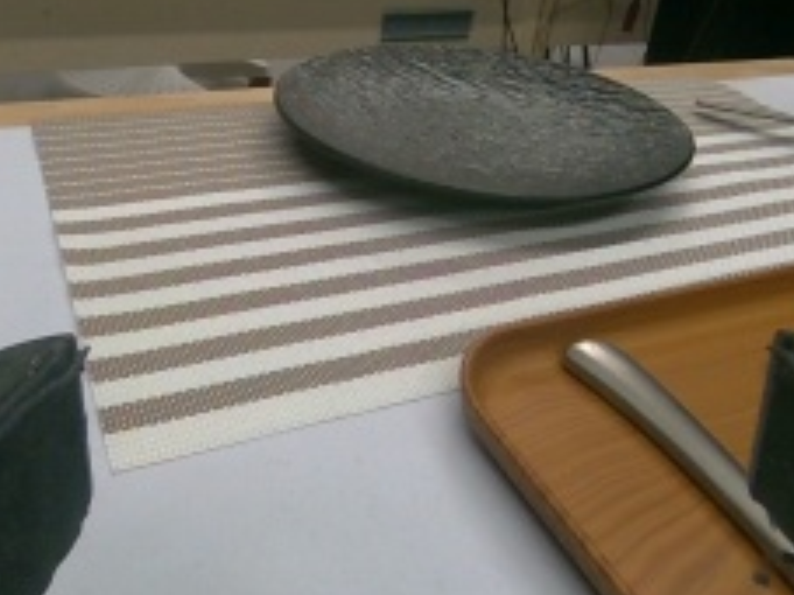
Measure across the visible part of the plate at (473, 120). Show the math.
Actual span ≈ 19.7 cm
Edge pixels: (273, 94), (689, 153)
Apparent span = √((689 − 273)² + (153 − 94)²) = 420 px
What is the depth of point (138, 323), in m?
0.249
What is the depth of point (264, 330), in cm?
25.0
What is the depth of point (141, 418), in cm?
21.3
